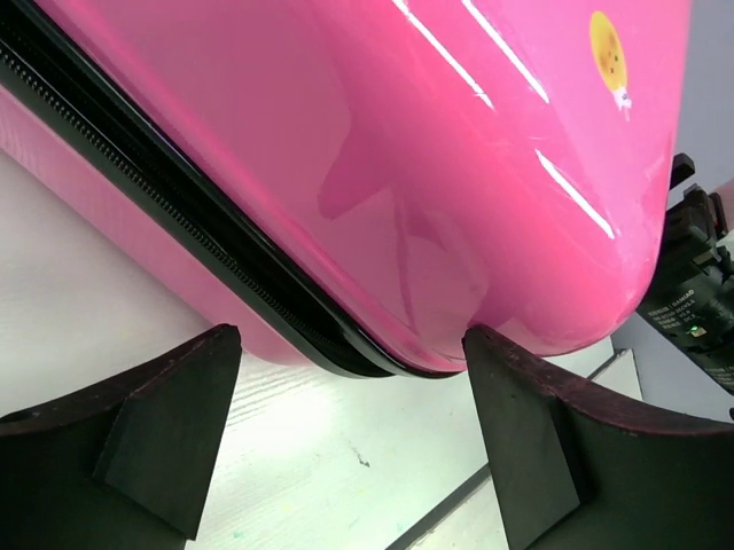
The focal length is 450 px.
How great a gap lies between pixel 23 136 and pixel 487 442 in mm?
218

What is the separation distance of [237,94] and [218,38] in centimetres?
1.2

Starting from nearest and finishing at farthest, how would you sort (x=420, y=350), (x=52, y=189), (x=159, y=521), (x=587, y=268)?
1. (x=159, y=521)
2. (x=587, y=268)
3. (x=420, y=350)
4. (x=52, y=189)

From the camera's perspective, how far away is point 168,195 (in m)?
0.14

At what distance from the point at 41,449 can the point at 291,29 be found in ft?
0.28

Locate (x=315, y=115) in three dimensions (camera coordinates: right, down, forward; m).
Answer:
(-0.012, -0.038, 0.102)

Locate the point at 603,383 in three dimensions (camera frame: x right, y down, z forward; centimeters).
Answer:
(34.2, 14.9, 65.1)

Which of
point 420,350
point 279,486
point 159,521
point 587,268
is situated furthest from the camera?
point 279,486

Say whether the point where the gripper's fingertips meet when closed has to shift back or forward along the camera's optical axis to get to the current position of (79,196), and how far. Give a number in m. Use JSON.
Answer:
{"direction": "forward", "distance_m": 0.061}

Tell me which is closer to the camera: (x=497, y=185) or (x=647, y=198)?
(x=497, y=185)

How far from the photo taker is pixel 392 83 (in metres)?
0.09

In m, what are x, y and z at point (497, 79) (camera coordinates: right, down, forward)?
(0.028, -0.045, 0.100)

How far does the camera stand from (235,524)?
27.0 centimetres

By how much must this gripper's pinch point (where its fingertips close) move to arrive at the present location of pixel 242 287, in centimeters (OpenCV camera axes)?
(-3.8, -1.4, 0.5)

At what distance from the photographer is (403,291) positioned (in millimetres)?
139

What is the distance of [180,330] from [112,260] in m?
0.05

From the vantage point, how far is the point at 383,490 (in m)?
0.35

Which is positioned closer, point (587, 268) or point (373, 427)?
point (587, 268)

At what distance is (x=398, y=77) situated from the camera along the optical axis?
0.09 m

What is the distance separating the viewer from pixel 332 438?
32.7 cm

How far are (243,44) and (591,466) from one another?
0.10 meters

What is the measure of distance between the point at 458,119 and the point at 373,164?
0.02m

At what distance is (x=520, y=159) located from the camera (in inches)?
4.18

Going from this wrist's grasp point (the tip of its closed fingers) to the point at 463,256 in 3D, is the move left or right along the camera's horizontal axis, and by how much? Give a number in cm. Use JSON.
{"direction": "right", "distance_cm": 3.1}

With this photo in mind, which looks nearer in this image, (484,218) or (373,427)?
(484,218)

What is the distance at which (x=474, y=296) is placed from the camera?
0.428 ft

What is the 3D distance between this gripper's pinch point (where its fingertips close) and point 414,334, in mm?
22
